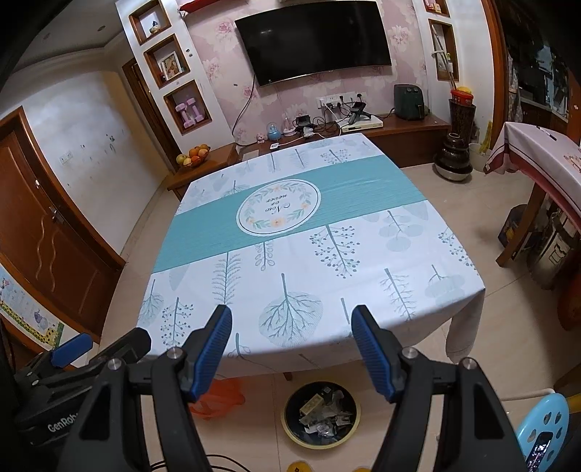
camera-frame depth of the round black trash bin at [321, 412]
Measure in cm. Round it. 61
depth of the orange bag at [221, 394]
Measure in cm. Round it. 70
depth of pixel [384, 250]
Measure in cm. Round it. 35
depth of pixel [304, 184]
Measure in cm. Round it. 53
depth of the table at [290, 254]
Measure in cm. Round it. 40
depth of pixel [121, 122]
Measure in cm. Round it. 184
